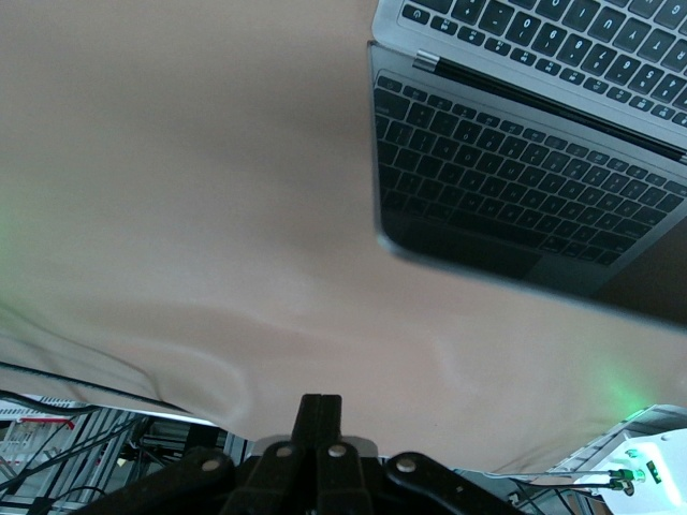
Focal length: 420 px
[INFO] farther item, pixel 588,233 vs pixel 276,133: Pixel 588,233
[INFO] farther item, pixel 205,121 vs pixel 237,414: Pixel 237,414
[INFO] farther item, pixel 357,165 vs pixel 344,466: Pixel 357,165
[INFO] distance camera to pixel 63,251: 15.0 inches
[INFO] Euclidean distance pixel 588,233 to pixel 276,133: 11.0 inches
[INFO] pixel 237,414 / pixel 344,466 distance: 19.7 inches
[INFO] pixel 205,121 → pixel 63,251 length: 7.9 inches
